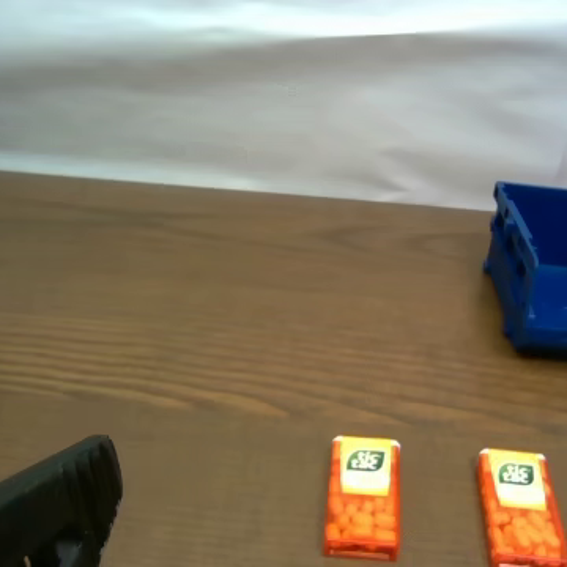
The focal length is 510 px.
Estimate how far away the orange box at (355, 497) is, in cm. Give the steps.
Physical span ≈ 3.6 cm
Opposite edges: (328, 496), (399, 500)
Span in pixels = √((399 − 328)² + (500 − 496)²) = 71 px
Depth = focal length × physical span ÷ span in pixels = 510 × 3.6 ÷ 71 = 25.9 cm
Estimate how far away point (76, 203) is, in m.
0.55
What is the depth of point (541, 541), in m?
0.25
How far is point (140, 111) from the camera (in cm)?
56.5
